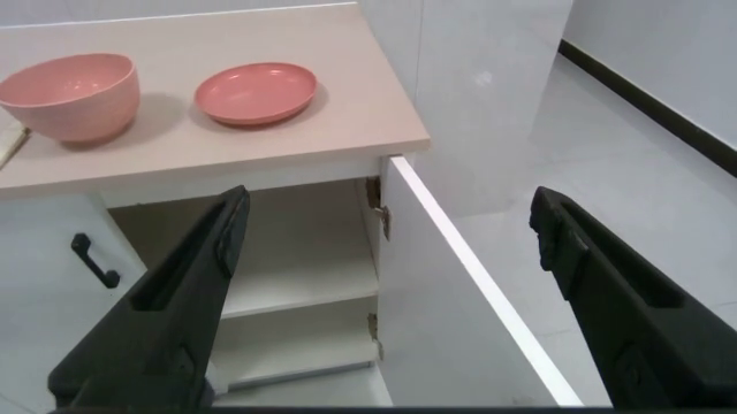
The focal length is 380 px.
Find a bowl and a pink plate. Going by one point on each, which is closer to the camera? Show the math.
Bowl: at (60, 105), depth ~ 39.3 cm
Pink plate: at (255, 93), depth ~ 54.9 cm
Compare the depths: 39.3 < 54.9
Closer: bowl
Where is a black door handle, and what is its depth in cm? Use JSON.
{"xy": [108, 276], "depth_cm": 52.7}
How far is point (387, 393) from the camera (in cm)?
96.4
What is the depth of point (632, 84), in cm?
173.7
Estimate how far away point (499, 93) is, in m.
1.144
